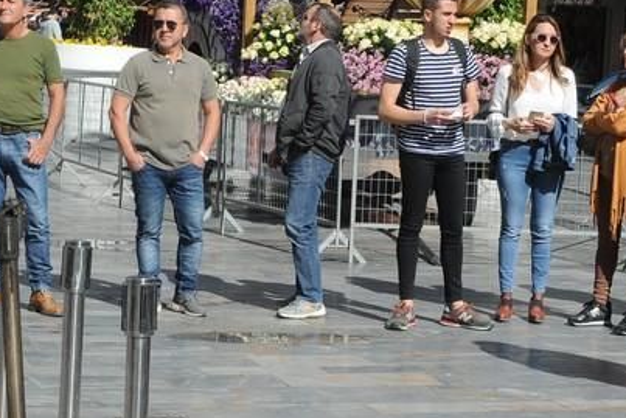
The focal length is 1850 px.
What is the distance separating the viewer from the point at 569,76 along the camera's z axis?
1113cm

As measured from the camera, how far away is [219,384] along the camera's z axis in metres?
8.60

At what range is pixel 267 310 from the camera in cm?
1104

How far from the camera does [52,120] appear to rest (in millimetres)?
10064

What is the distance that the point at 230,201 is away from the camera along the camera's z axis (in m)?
15.8

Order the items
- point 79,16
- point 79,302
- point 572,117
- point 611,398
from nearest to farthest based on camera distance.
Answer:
point 79,302 → point 611,398 → point 572,117 → point 79,16

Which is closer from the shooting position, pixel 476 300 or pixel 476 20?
pixel 476 300

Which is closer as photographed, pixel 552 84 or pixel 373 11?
pixel 552 84

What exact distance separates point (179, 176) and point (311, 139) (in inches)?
30.7

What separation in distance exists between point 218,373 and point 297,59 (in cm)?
825

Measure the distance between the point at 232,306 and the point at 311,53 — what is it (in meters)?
1.62

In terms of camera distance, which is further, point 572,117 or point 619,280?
point 619,280

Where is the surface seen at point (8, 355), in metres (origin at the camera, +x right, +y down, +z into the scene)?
(-0.93, 0.44, 5.64)

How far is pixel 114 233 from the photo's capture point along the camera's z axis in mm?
14692

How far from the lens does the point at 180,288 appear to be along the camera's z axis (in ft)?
35.2

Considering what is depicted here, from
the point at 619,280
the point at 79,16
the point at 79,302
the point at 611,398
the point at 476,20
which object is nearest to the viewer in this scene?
the point at 79,302

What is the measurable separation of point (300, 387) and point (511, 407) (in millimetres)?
994

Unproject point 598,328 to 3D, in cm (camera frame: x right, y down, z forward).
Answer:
(169, 71, 1094)

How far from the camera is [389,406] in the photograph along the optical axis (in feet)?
27.1

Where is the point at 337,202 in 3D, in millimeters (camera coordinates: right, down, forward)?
(187, -47, 13921)

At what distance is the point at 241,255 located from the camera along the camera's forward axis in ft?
44.9

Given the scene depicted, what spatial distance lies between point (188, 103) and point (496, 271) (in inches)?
151

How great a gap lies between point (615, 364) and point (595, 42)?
975 inches
